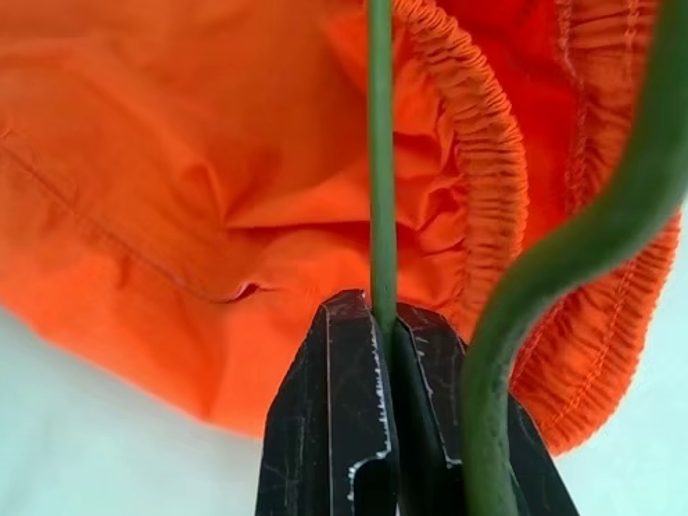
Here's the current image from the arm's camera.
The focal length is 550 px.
How far away does point column 278, row 99 sit from the point where this was shot (millimetres)? Answer in a sentence. The photo places point column 278, row 99 at a depth of 204 mm.
depth of point column 513, row 337
Use millimetres. Answer in a sentence. Point column 513, row 337 has a depth from the camera of 59 mm.
How far does the camera sit from point column 635, row 506 (millimetres)? Answer in a sentence. The camera sees point column 635, row 506 at a depth of 217 mm.
Give me the range from the camera to point column 253, row 68. Use millimetres. Answer in a sentence. The estimated depth of point column 253, row 68 from the camera is 212 mm.
Tell me if point column 126, row 482 is nearer to the camera than 94 mm. Write 1 for yes and 0 for no. 0
What distance is point column 269, row 143 from the camera at (millimetres)? Answer in a sentence. The camera depth at point column 269, row 143 is 189 mm.
